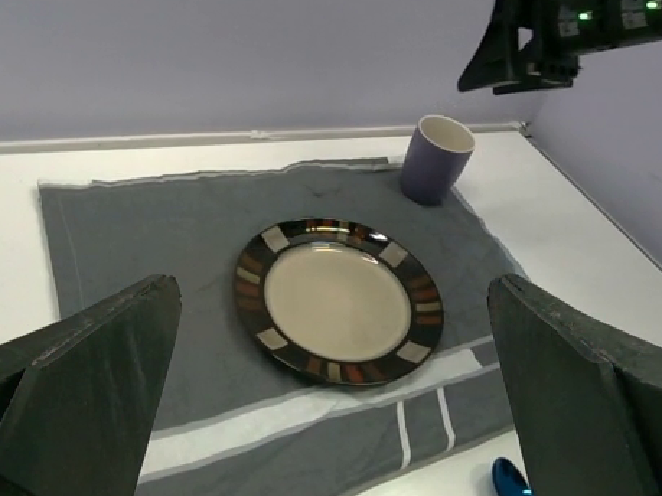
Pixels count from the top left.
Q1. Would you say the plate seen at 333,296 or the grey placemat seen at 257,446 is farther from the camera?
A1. the plate

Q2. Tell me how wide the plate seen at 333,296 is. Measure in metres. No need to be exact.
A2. roughly 0.22 metres

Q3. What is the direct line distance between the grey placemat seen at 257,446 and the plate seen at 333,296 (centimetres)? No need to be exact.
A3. roughly 18 centimetres

